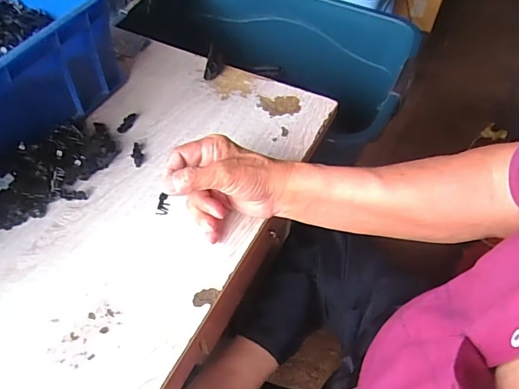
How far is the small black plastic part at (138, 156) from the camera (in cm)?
51.5
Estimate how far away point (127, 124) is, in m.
0.540
